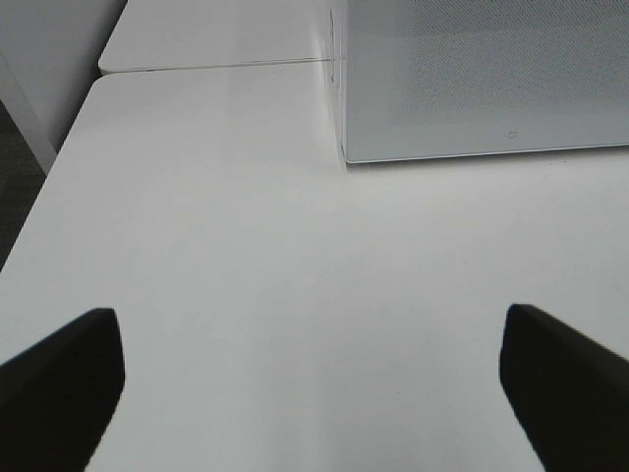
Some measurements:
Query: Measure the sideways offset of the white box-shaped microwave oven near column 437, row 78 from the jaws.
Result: Right 115 millimeters
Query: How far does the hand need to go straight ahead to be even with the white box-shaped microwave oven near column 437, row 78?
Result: About 341 millimeters
